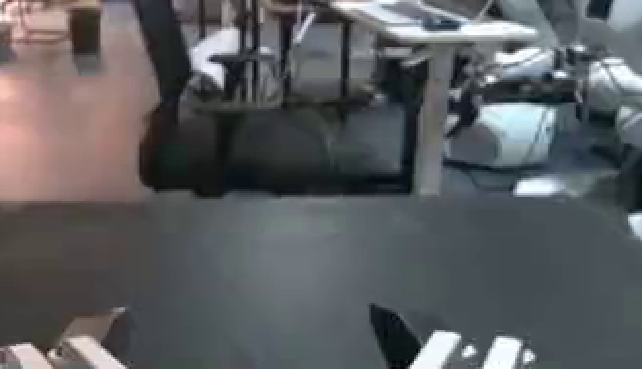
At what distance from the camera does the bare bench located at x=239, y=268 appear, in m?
0.57m
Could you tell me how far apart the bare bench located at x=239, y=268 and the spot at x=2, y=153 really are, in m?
2.88m
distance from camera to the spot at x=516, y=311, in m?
0.54m
